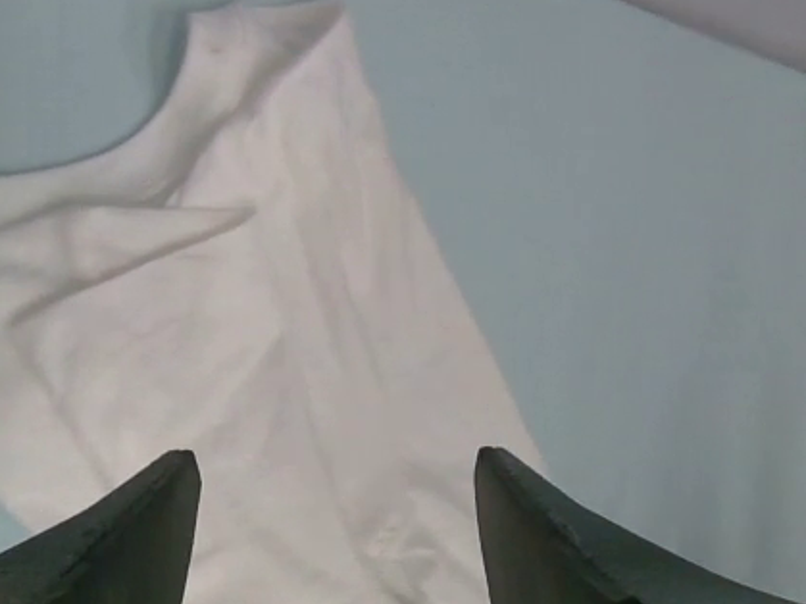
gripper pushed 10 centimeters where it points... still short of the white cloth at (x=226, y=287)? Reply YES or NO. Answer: YES
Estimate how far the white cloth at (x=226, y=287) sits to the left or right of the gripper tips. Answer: left 5 centimeters
